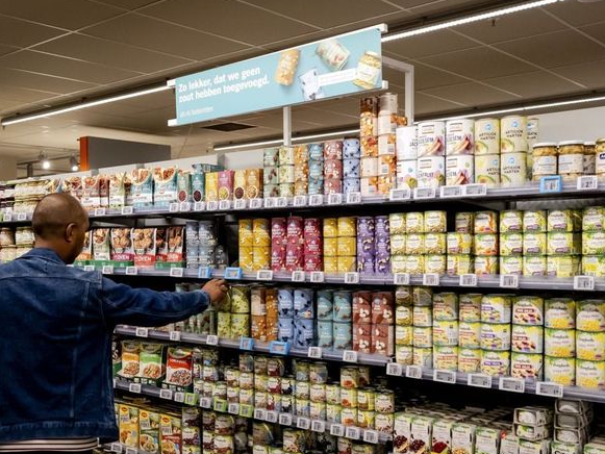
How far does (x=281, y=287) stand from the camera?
11.7 feet

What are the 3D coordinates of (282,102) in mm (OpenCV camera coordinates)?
(-105, -621, 3502)

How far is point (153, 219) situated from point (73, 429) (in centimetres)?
217

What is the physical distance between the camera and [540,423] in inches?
112

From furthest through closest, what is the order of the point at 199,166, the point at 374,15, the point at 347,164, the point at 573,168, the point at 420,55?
the point at 420,55 > the point at 374,15 > the point at 199,166 > the point at 347,164 > the point at 573,168

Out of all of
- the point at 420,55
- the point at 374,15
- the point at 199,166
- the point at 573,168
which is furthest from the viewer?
the point at 420,55

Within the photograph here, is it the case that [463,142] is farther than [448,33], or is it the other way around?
[448,33]

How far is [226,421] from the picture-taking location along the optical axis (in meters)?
3.64

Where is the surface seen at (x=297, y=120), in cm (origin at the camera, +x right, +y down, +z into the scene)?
(-12, -194, 1281)

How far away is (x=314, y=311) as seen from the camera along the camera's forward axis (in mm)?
3420

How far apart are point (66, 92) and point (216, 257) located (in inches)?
272

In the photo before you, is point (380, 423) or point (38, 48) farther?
point (38, 48)

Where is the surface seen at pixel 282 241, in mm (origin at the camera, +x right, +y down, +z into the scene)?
(-103, 72, 3480)

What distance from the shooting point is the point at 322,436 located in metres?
3.50

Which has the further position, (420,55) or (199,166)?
(420,55)

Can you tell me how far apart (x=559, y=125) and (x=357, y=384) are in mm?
1429

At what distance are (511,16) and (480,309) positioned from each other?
5.18 m

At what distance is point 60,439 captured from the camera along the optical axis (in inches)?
93.4

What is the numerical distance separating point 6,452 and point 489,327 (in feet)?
6.37

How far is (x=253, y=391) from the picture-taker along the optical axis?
356cm

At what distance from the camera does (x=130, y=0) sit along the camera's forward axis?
611 cm

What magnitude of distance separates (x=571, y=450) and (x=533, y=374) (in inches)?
12.1

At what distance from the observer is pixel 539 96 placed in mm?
11603
